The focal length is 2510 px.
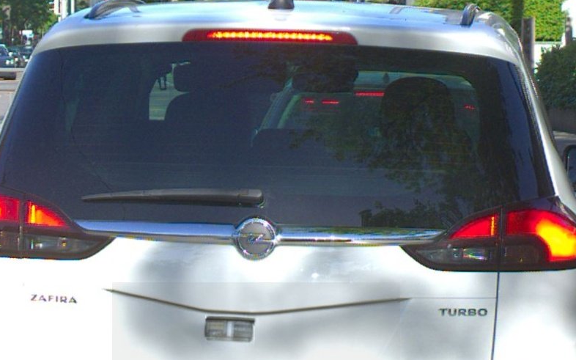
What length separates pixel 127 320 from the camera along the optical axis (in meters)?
6.30

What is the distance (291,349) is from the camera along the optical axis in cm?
641

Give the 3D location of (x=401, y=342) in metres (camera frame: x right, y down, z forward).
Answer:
(0.28, 0.40, 6.27)

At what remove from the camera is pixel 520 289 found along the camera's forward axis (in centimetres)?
626

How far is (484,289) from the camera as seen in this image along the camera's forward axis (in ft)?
20.5

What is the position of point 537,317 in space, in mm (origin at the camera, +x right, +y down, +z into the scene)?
(621, 339, 6296)

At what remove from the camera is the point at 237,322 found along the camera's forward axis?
639 cm

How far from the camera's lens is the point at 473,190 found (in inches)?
247

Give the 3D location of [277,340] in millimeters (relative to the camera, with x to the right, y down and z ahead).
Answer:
(-27, 406, 6410)

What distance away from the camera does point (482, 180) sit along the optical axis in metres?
6.32

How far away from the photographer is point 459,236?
643cm

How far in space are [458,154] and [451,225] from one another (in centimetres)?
27

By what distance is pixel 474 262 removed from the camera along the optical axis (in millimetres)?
6308
